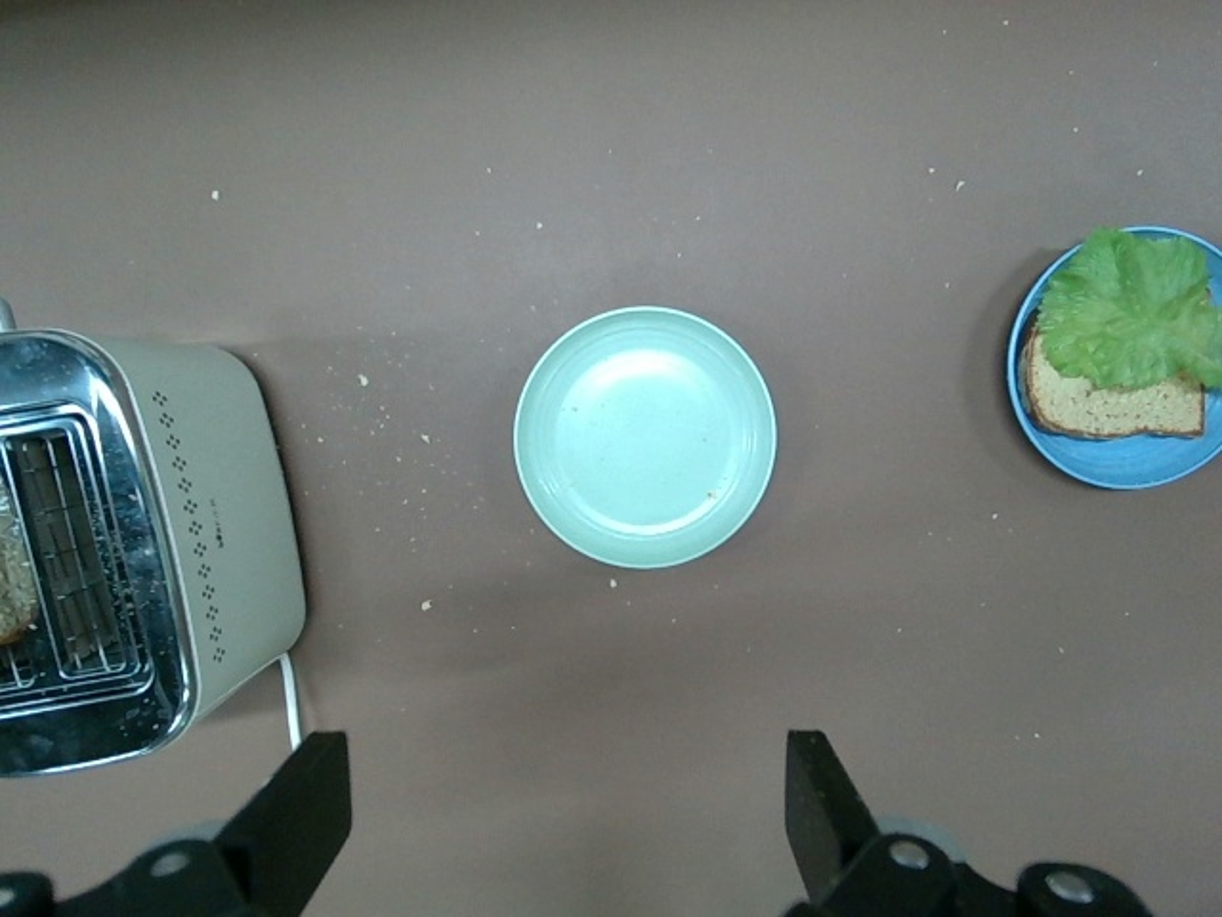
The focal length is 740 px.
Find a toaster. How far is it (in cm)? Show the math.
Pixel: (149, 568)
Opposite edges: (152, 342), (152, 749)
Size in the image = 749 − 342 = 407 px
Real size ≈ 24.2 cm
Depth = focal length × real size ÷ size in the image = 740 × 24.2 ÷ 407 = 44.0 cm
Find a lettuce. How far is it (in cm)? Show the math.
Pixel: (1131, 319)
Opposite edges: (1129, 234), (1129, 386)
Size in the image = 386 − 234 = 152 px
Real size ≈ 11.2 cm
Depth = focal length × real size ÷ size in the image = 740 × 11.2 ÷ 152 = 54.5 cm
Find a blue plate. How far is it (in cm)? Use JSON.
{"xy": [1131, 463], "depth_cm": 57.8}
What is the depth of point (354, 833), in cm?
61.8
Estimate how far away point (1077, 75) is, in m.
0.562
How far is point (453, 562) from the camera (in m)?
0.594
